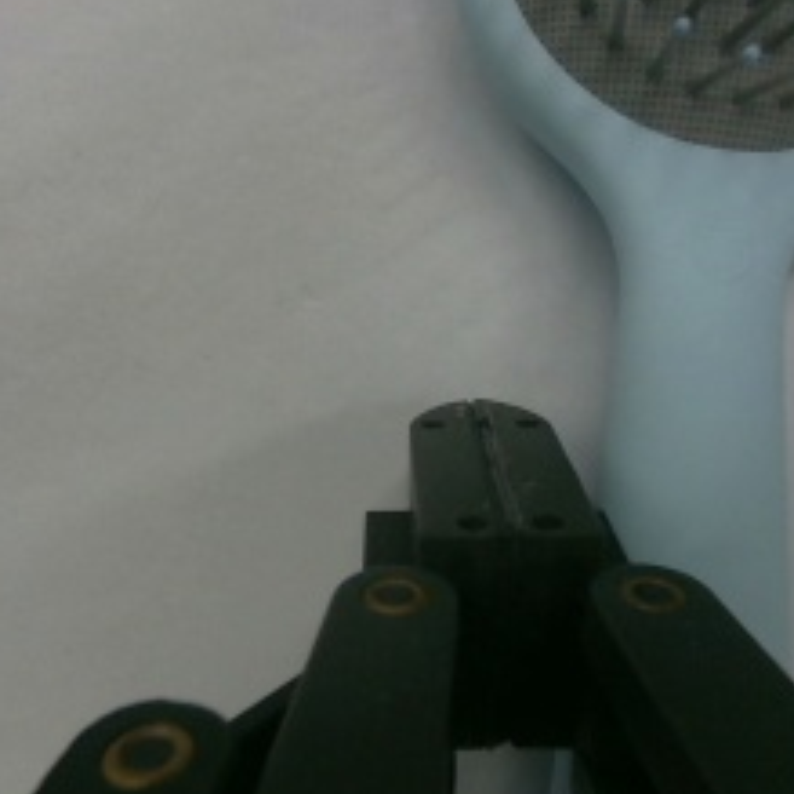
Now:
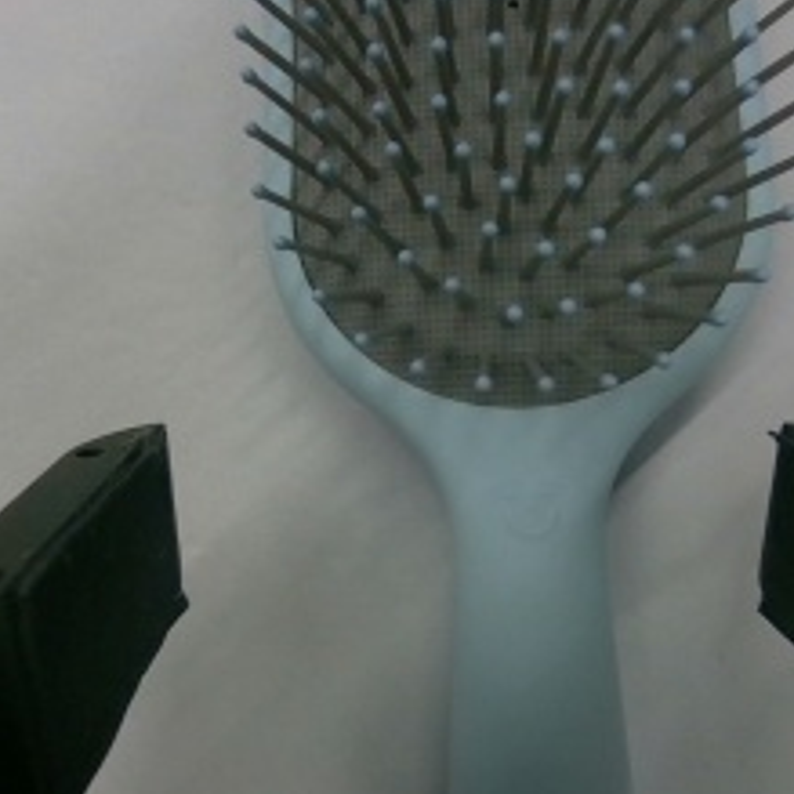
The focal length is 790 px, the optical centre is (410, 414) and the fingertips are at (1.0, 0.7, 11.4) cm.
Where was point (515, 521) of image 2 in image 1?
[709, 262]
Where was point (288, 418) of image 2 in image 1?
[436, 183]
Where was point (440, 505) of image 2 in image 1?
[611, 266]
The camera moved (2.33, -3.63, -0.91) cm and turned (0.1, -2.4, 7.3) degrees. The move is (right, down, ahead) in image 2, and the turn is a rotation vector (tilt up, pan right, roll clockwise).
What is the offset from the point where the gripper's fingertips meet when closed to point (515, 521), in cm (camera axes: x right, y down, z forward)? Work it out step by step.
Match in image 1: (709, 262)
Lens distortion: small
Without the rotation = (709, 262) rotated by (-0.1, 2.4, -7.3) degrees = (725, 221)
Parallax in y = 221 - 521 = -300 px
Pixels from centre = 221 - 414 = -193 px
Depth = (focal length * move down - pixels from centre * move ahead) / parallax = (790 * (-3.63) - (-193) * (-0.91)) / (-300) = (-2867.7 - 175.63) / (-300) = -3043.33 / (-300) = 10.1 cm
Right of the camera = (x - centre x) * depth / focal length = (515 - 410) * 10.1 / 790 = 1.3 cm
Down from the camera = (y - centre y) * depth / focal length = (521 - 414) * 10.1 / 790 = 1.4 cm
Offset = (right, down, depth) - fingertips = (1.3, 1.4, 10.1) - (1.0, 0.7, 11.4) = (0.3, 0.7, -1.3) cm
Between the fingers? yes
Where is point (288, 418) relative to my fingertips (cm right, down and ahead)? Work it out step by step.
Match in image 1: (436, 183)
Lens distortion: small
Without the rotation = (436, 183) rotated by (-0.1, 2.4, -7.3) degrees = (440, 181)
Parallax in y = 181 - 418 = -237 px
Pixels from centre = 181 - 414 = -233 px
Depth = (focal length * move down - pixels from centre * move ahead) / parallax = (790 * (-3.63) - (-233) * (-0.91)) / (-237) = (-2867.7 - 212.03) / (-237) = -3079.73 / (-237) = 13.0 cm
Right of the camera = (x - centre x) * depth / focal length = (288 - 410) * 13.0 / 790 = -2.0 cm
Down from the camera = (y - centre y) * depth / focal length = (418 - 414) * 13.0 / 790 = 0.1 cm
Offset = (right, down, depth) - fingertips = (-2.0, 0.1, 13.0) - (1.0, 0.7, 11.4) = (-3.0, -0.6, 1.6) cm
Between the fingers? no
